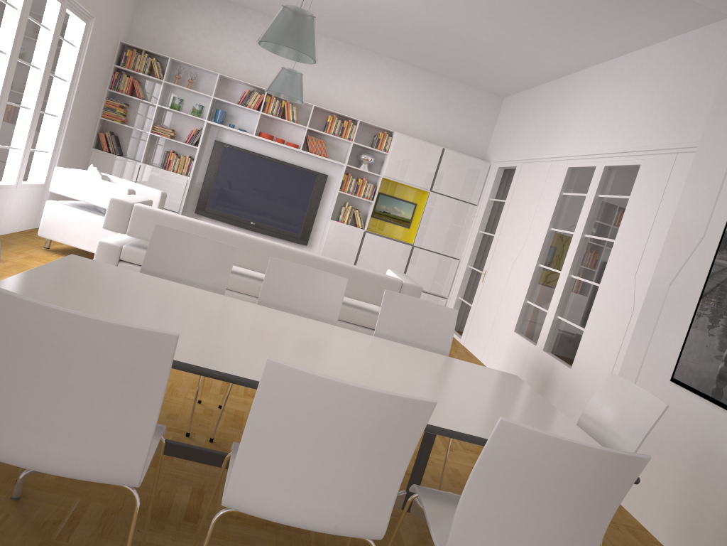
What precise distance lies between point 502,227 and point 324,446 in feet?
21.8

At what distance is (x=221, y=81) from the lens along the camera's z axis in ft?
28.9

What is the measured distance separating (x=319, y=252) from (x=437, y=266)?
5.71ft

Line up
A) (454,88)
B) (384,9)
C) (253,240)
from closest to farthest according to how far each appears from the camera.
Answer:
(253,240), (384,9), (454,88)

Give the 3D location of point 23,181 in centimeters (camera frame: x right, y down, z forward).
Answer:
(-359, -82, 664)

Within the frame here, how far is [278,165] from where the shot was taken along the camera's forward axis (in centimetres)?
898

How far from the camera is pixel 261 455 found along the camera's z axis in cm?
172

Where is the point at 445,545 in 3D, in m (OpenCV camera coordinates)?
(0.24, 0.84, 1.85)

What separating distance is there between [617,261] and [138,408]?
14.8ft

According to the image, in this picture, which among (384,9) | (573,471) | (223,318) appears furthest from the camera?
(384,9)

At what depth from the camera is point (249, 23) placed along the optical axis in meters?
8.84

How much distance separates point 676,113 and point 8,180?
6177mm

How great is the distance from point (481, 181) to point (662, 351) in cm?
534

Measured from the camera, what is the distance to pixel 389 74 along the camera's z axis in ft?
30.1

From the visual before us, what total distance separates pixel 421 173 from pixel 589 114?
2.95 m

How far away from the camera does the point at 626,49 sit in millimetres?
5983

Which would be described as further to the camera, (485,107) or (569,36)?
(485,107)

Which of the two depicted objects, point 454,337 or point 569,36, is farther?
point 454,337

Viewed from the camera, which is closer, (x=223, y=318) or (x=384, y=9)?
(x=223, y=318)

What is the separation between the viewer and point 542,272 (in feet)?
21.8

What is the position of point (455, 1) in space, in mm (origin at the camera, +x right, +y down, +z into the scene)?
(890, -2502, 6095)

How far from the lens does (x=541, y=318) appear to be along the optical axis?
637cm

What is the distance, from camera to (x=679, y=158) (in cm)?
481
